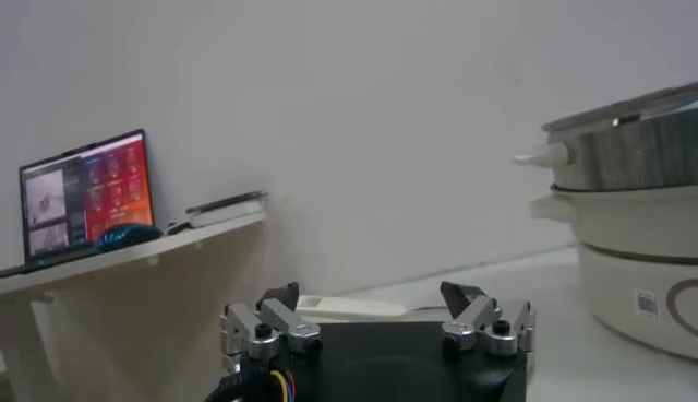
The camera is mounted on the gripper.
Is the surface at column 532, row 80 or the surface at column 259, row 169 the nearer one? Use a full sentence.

Of the two, the surface at column 532, row 80 and the surface at column 259, row 169, the one nearest the camera is the surface at column 532, row 80.

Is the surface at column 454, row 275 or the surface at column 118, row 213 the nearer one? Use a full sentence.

Of the two, the surface at column 454, row 275 and the surface at column 118, row 213, the one nearest the camera is the surface at column 454, row 275.

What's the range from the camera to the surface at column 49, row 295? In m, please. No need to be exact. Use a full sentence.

The image puts the surface at column 49, row 295 at a depth of 0.95 m.

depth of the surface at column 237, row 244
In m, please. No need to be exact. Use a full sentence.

From the viewpoint of this photo, the surface at column 237, row 244 is 0.83 m away.

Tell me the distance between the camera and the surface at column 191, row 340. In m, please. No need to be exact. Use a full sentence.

The surface at column 191, row 340 appears at a camera distance of 0.87 m.

